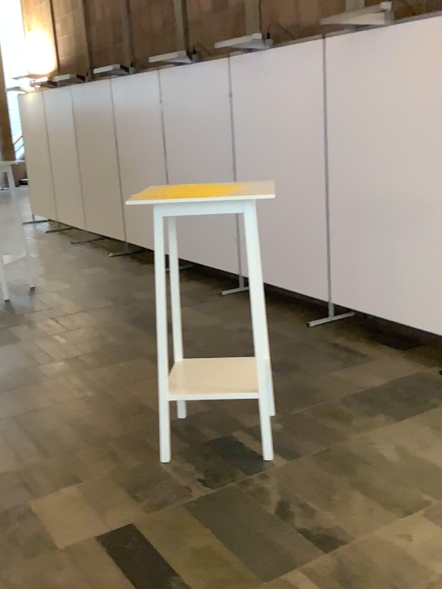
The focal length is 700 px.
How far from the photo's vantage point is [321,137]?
473 centimetres

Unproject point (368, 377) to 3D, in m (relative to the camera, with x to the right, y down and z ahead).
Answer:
(0.83, 0.46, 3.94)

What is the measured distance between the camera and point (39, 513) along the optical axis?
2.80m

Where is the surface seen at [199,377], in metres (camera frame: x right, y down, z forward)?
(-0.10, 0.37, 3.16)

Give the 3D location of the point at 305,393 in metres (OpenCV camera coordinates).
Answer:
(0.46, 0.54, 3.80)

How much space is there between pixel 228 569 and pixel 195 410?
1.34 meters

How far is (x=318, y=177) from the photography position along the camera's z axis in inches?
190

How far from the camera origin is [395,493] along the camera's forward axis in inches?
109

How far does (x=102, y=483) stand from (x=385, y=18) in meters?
3.19

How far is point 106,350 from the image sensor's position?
4.65 metres

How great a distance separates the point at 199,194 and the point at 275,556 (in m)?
1.49

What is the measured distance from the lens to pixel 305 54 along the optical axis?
185 inches

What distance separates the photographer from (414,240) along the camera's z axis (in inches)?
166

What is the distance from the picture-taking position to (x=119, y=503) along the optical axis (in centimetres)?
284

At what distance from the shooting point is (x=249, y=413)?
3.52 metres

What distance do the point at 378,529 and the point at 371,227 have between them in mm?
2389
